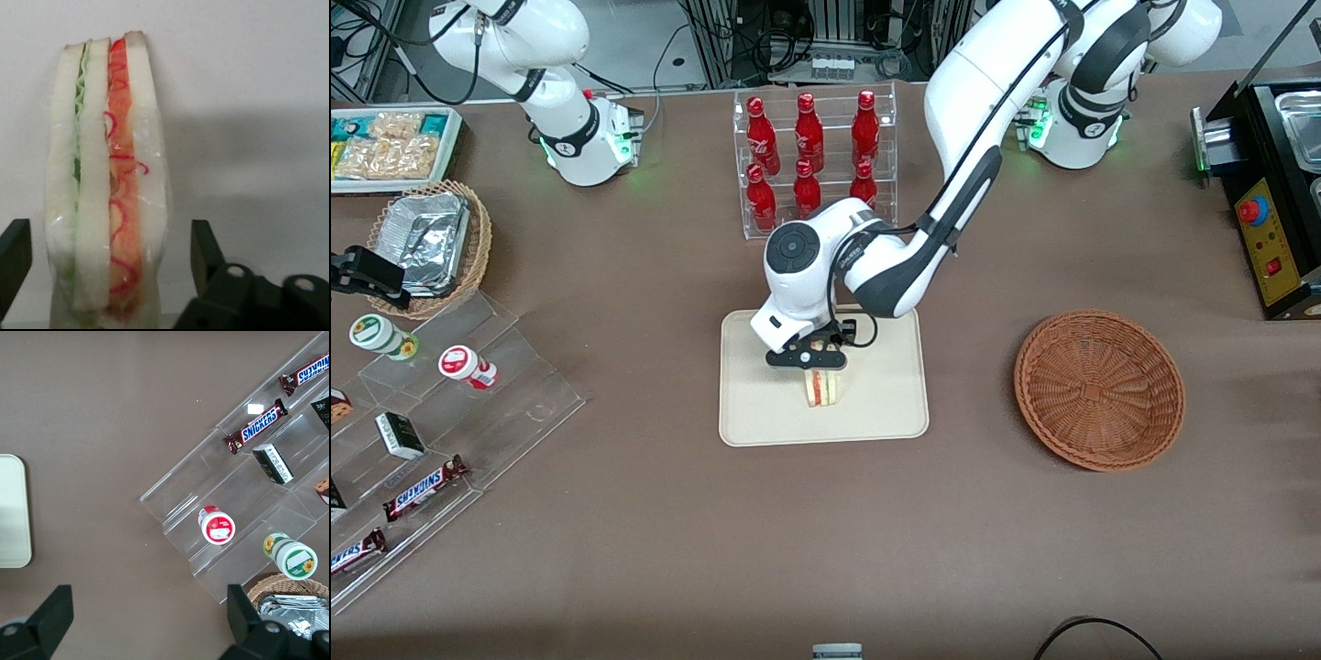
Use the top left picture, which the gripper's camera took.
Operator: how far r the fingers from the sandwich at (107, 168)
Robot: 3.3 cm
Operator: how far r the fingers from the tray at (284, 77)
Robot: 12.9 cm
